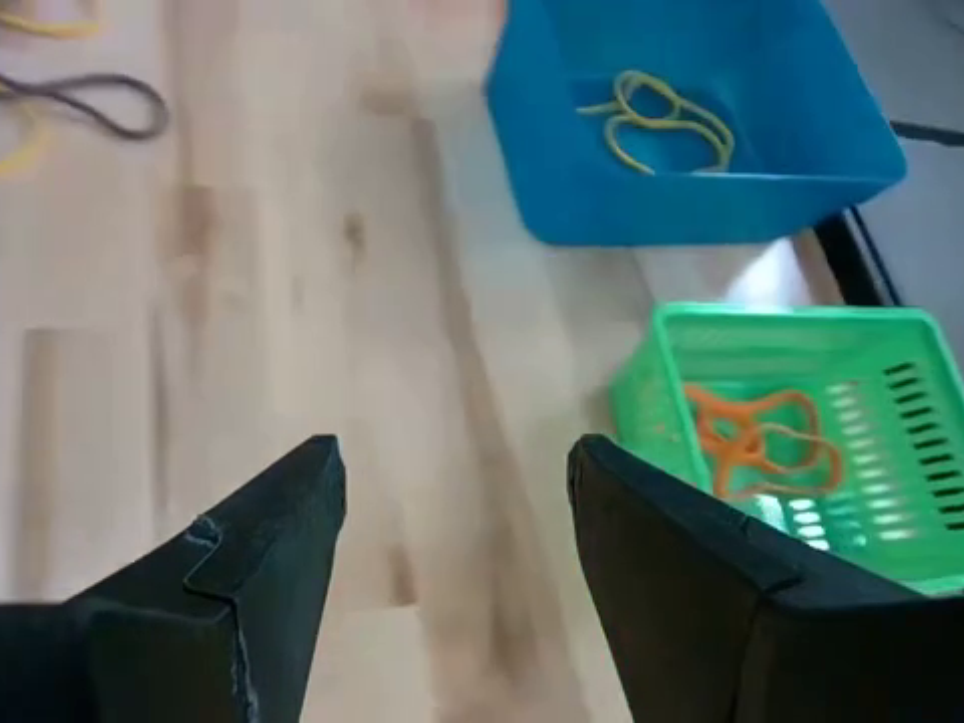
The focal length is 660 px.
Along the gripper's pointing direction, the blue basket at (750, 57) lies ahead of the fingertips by 31.9 centimetres.
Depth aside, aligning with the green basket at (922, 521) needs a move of 21.6 centimetres to the right and 11.2 centimetres down.
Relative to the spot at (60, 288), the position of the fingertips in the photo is lower.
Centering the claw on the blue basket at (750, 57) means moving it 19.0 centimetres to the right and 8.5 centimetres up.
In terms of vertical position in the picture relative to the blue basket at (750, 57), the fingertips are further down.
